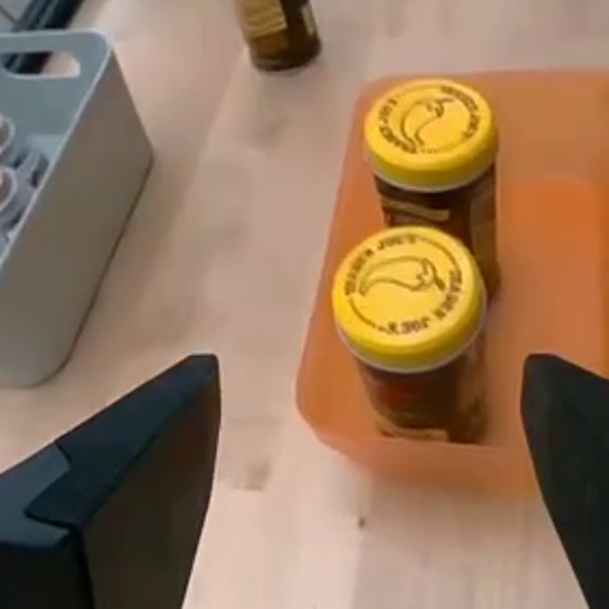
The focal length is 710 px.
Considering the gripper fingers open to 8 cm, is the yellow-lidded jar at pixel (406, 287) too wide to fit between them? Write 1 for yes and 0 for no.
0
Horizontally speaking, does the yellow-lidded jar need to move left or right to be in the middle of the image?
left
